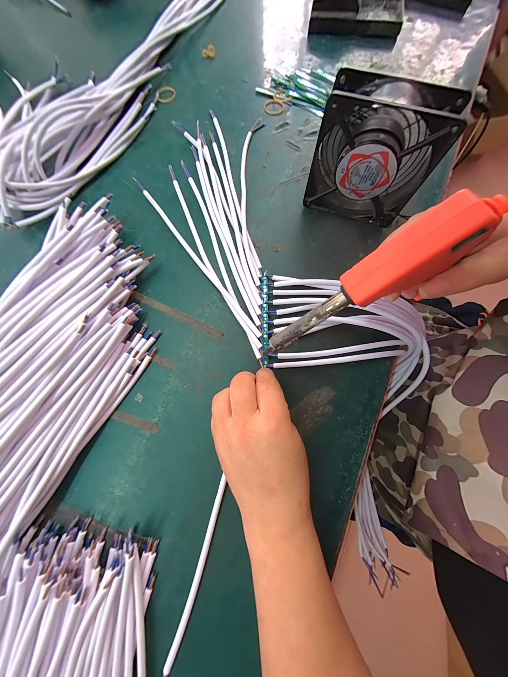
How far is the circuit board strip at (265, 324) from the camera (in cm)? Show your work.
Opposite edges: (265, 271), (266, 366)
True size: about 11.7 cm
Size in pixels = sqrt((266 - 265)^2 + (366 - 271)^2) = 95 px
Focal length: about 210 px
Distance from the camera = focal length * true size / size in pixels = 210 * 11.7 / 95 = 25.9 cm
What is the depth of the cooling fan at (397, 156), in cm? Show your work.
Opposite edges: (405, 78), (369, 222)
True size: about 16.9 cm
Size in pixels = sqrt((405 - 369)^2 + (222 - 78)^2) = 148 px
Distance from the camera = focal length * true size / size in pixels = 210 * 16.9 / 148 = 24.0 cm
